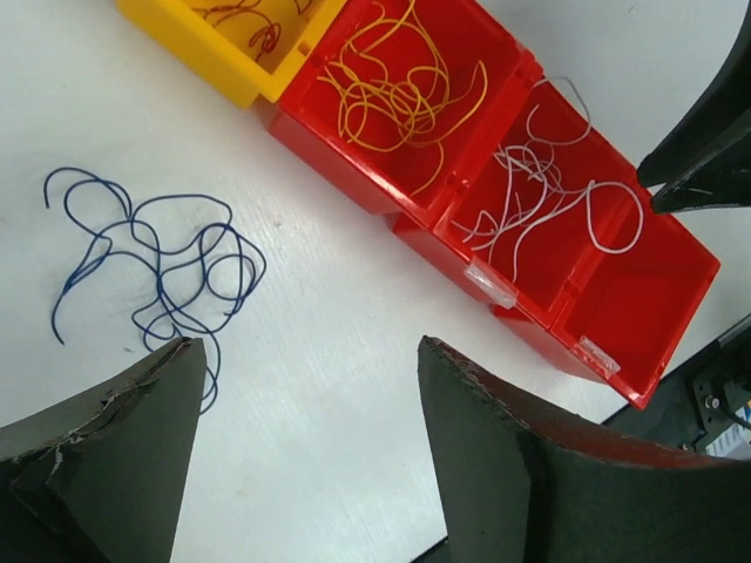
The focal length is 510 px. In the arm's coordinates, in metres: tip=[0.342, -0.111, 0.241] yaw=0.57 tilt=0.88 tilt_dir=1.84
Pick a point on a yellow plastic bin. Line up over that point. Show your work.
Yellow plastic bin: pixel (269, 24)
Spot straight below the gripper: (209, 298)
Error right in the picture ≈ 0.039 m
Error up in the picture ≈ 0.187 m
Picture right, in the arm's axes = (cos(yaw), sin(yaw)) = (cos(0.57), sin(0.57)) = (0.842, 0.540)
Picture up, in the arm's axes = (-sin(yaw), cos(yaw)) = (-0.540, 0.842)
Move = error right × picture right + error up × picture up = 0.039 × (0.842, 0.540) + 0.187 × (-0.540, 0.842) = (-0.068, 0.179) m
New position = tip + move = (0.342, -0.111) + (-0.068, 0.179) = (0.274, 0.068) m
Length of the move = √((-0.068)² + 0.179²) = 0.191 m
Lined up already (within 0.02 m)? 0.191 ≥ 0.02, so no
